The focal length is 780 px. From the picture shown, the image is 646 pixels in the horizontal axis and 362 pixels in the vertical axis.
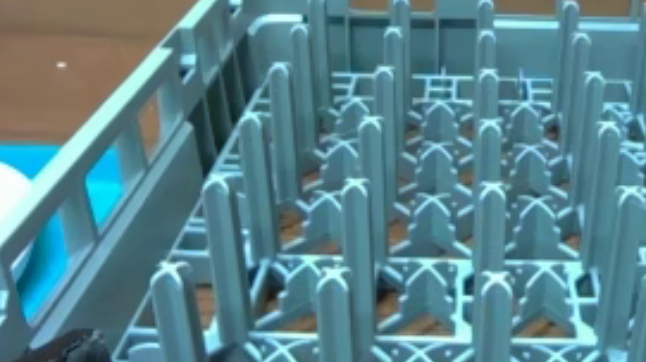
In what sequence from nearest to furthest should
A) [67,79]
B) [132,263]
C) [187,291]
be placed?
[187,291]
[132,263]
[67,79]

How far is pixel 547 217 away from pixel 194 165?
0.19 meters

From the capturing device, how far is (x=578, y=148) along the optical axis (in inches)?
16.52

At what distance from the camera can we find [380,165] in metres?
0.41

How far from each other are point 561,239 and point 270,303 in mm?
145

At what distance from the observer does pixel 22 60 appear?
66.7 centimetres

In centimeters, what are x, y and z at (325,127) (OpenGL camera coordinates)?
(0.3, 3.5, -51.6)

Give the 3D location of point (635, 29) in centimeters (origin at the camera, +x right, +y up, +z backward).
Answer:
(21.1, 10.1, -49.2)

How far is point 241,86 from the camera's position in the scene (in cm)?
51.1

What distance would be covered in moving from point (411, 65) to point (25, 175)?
0.24m

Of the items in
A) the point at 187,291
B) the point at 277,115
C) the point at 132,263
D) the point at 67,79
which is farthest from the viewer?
the point at 67,79

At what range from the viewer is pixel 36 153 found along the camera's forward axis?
0.50m

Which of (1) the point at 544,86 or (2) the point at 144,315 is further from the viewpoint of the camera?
(1) the point at 544,86

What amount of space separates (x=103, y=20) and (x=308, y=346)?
46.1cm

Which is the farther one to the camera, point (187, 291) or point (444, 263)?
point (444, 263)

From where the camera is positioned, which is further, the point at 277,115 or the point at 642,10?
the point at 642,10

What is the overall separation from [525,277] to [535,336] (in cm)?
2.8

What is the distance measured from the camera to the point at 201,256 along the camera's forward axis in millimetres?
365

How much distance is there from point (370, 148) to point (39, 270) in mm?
160

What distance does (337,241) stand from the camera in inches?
16.37

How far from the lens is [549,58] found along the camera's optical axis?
514 mm

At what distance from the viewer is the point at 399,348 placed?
32.5 cm

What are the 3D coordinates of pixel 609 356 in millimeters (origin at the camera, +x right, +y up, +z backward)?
(118, -74, -314)
